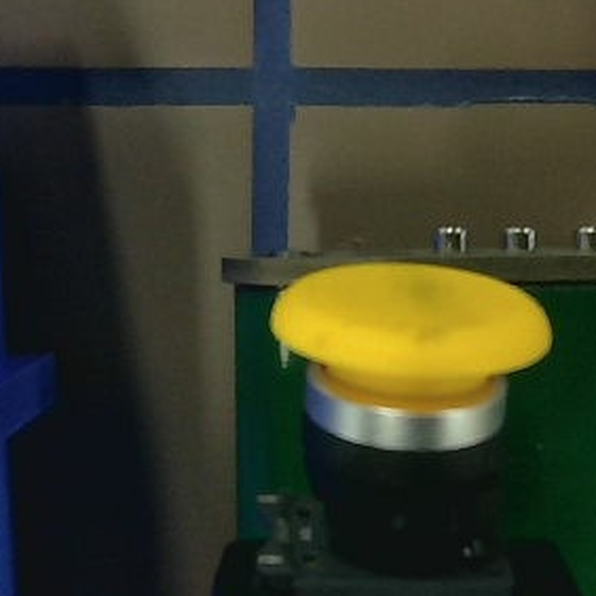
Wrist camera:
**Question:** I need the length of the yellow button at (402, 332).
(A) 7.2 centimeters
(B) 4.2 centimeters
**Answer:** (B)

**Question:** Find the distance between the yellow button at (402, 332) and the camera.
(A) 29.8 centimeters
(B) 63.5 centimeters
(C) 6.6 centimeters
(D) 14.0 centimeters
**Answer:** (D)

